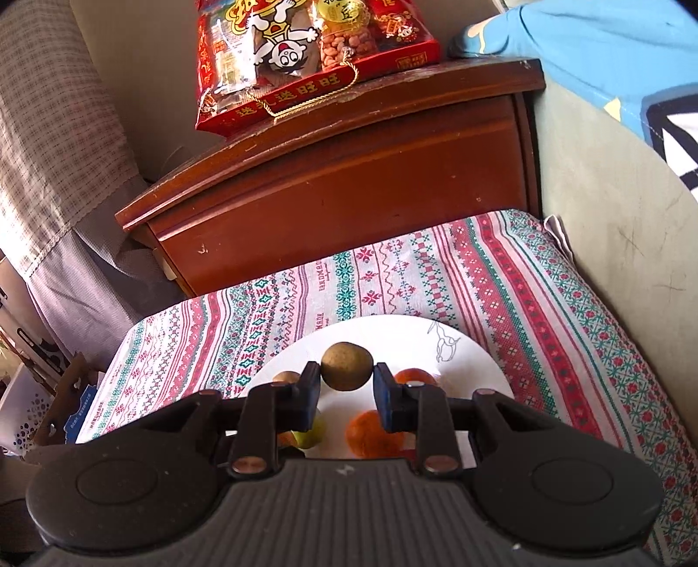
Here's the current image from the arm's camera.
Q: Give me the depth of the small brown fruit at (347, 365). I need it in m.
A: Around 0.138 metres.
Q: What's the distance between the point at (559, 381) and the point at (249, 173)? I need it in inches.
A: Around 12.4 inches.
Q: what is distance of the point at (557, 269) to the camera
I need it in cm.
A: Around 22.3 centimetres.
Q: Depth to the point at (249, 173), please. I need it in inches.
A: Around 11.7 inches.
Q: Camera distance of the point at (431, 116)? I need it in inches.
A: Around 9.8 inches.
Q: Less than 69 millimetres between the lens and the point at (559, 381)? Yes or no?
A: No.
